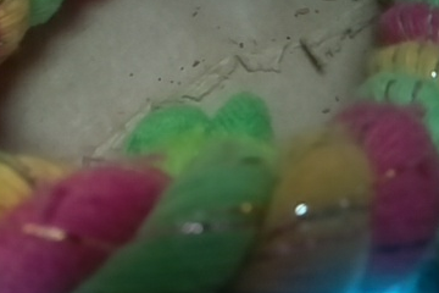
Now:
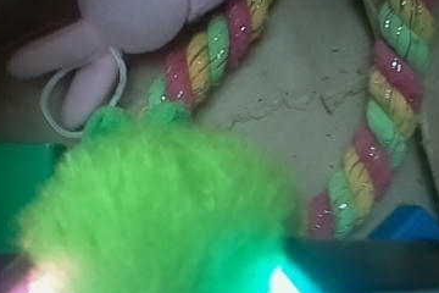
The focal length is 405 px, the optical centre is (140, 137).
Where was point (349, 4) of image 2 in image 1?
out of view
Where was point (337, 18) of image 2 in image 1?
out of view
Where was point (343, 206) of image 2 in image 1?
hidden
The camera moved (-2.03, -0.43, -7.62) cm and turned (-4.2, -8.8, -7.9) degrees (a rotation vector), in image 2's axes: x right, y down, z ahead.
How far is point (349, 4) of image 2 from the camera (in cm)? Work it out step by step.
In image 1: out of view, so can't triangulate
Depth ≈ 15.2 cm
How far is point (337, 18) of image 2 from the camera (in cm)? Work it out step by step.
In image 1: out of view, so can't triangulate
Depth ≈ 15.2 cm
